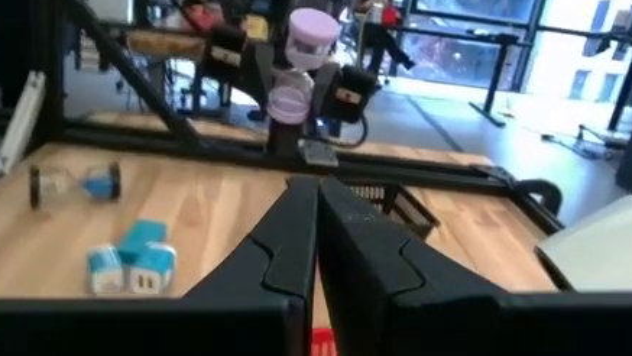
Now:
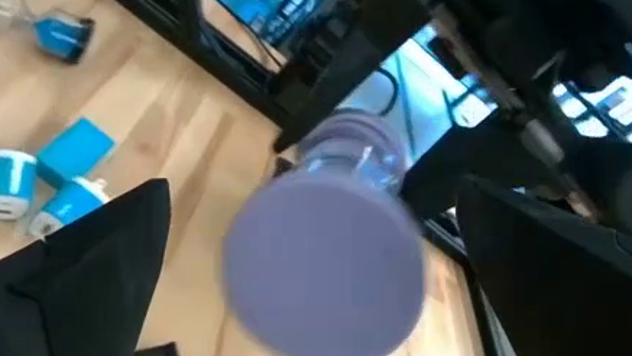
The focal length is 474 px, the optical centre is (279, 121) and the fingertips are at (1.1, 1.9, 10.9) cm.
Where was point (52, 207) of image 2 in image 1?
[139, 264]
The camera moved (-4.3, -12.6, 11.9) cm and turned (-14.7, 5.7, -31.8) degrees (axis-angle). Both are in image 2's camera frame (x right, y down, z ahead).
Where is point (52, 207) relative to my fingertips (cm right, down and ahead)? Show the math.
Match in image 1: (139, 264)
Lens distortion: small
With the camera's turn undone = (139, 264) rotated by (14.7, -5.7, 31.8) degrees = (69, 39)
Disparity in y = 39 − 207 = -168 px
Pixels from centre = 39 − 121 = -82 px
Depth = (focal length × move down − pixels from centre × move ahead) ÷ disparity = (474 × (-12.6) − (-82) × 11.9) ÷ (-168) = (-5972.4 − (-975.8)) ÷ (-168) = -4996.6 ÷ (-168) = 29.7 cm
Right of the camera = (x − centre x) × depth ÷ focal length = (52 − 279) × 29.7 ÷ 474 = -14.2 cm
Down from the camera = (y − centre y) × depth ÷ focal length = (207 − 121) × 29.7 ÷ 474 = 5.4 cm
Offset = (right, down, depth) − fingertips = (-14.2, 5.4, 29.7) − (1.1, 1.9, 10.9) = (-15.3, 3.5, 18.8) cm
Is that point where the fingertips would close? no
